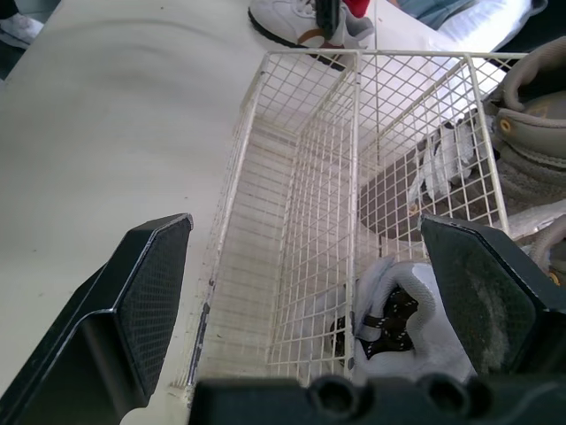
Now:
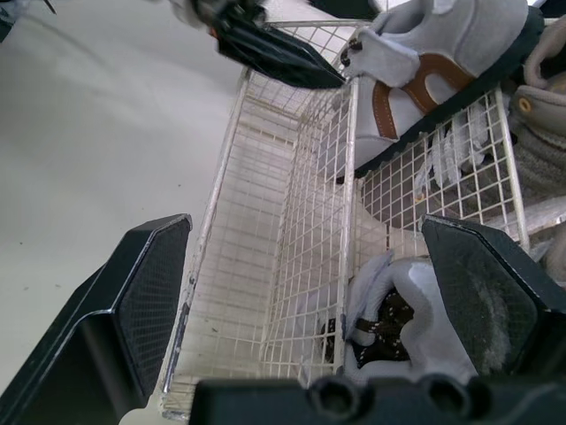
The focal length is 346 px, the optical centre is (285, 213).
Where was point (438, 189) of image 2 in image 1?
[430, 201]
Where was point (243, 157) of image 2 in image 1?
[247, 172]
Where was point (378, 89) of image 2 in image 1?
moved
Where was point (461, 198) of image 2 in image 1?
[451, 210]
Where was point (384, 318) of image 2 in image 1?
[389, 314]
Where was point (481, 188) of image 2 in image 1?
[469, 200]
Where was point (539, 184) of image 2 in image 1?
[521, 194]
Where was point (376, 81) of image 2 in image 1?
moved
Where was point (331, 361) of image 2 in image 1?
[341, 354]
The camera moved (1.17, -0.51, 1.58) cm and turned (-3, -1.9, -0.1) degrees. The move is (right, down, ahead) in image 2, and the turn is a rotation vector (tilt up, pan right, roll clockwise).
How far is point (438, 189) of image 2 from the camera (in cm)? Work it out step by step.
Match in image 1: (430, 201)
Lens distortion: small
Without the rotation = (430, 201) rotated by (3, 1.9, 0.1) degrees = (444, 183)
Parallax in x = 444 − 438 = 6 px, too small to triangulate
Estimated depth ≈ 21.9 cm
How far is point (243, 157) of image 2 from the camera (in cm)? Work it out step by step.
Match in image 1: (247, 172)
Lens distortion: small
Without the rotation = (247, 172) rotated by (3, 1.9, 0.1) degrees = (258, 154)
Parallax in x = 258 − 243 = 15 px
Pixels from centre = 258 − 285 = -27 px
Depth = (focal length × move right − pixels from centre × move ahead) / parallax = (346 × 1.17 − (-27) × 1.58) / 15 = (404.82 − (-42.66)) / 15 = 447.48 / 15 = 29.8 cm
